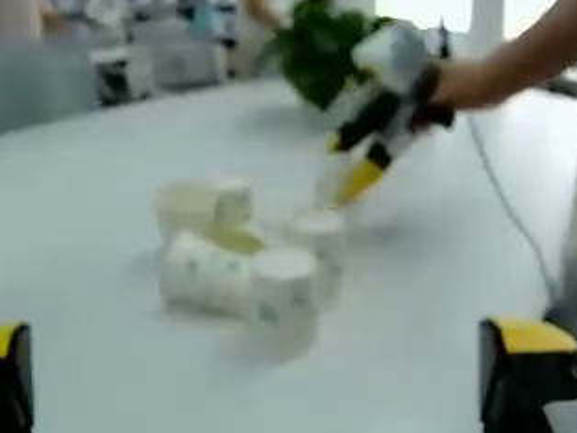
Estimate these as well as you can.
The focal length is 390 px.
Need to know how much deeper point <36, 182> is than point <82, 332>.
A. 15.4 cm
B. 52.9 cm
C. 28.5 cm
C
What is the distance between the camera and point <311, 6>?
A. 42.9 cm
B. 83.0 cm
B
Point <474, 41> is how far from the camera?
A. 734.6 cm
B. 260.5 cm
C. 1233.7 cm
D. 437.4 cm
D
